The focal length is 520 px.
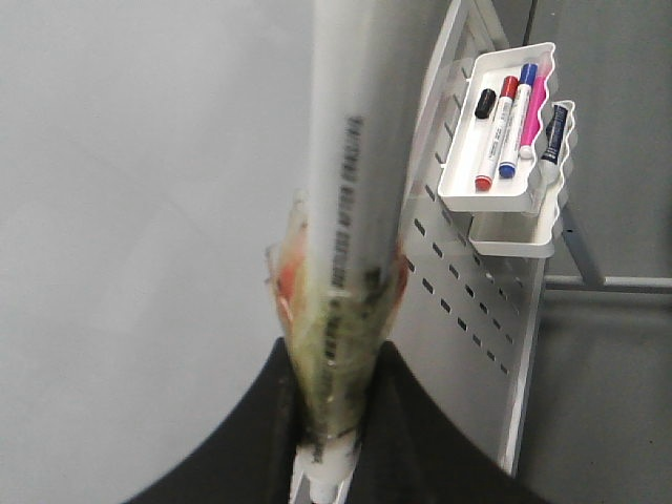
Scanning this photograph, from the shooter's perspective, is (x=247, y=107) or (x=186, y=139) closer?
(x=186, y=139)

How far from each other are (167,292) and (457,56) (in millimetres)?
429

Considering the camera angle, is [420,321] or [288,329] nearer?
[288,329]

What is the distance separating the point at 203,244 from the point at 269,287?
46mm

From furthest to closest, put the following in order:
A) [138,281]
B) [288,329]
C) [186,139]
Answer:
1. [186,139]
2. [138,281]
3. [288,329]

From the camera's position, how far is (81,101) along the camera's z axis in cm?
22.9

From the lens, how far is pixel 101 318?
234 millimetres

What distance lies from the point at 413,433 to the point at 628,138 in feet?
4.658

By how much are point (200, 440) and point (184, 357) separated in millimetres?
46

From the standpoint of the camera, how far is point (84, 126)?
23.0cm

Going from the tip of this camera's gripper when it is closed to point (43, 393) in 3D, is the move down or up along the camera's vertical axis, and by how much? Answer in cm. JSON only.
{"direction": "down", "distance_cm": 3.3}

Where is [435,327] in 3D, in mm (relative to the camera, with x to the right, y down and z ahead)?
(93, 91, 491)

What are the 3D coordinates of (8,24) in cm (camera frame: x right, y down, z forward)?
(-13.1, -8.2, 20.8)

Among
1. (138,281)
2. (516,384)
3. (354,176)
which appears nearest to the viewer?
(354,176)

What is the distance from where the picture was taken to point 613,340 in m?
1.021

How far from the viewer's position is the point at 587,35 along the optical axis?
1559 millimetres

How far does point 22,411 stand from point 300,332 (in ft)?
0.585

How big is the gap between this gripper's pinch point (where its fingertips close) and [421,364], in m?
0.372

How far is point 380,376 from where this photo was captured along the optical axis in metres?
0.095

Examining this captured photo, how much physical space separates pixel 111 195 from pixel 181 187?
0.037 metres

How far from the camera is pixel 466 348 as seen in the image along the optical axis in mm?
547

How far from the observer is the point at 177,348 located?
26.4cm

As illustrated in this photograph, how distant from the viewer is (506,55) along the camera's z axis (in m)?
0.583

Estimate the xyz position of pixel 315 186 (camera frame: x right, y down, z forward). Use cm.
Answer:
(-0.3, -0.6, 7.1)

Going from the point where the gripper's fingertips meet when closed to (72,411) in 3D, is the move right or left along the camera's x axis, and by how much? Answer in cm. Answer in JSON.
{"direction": "left", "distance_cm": 11.2}

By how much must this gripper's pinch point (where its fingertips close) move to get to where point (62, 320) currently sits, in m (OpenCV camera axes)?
(-0.116, 0.005, 0.105)

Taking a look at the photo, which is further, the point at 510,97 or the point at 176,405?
the point at 510,97
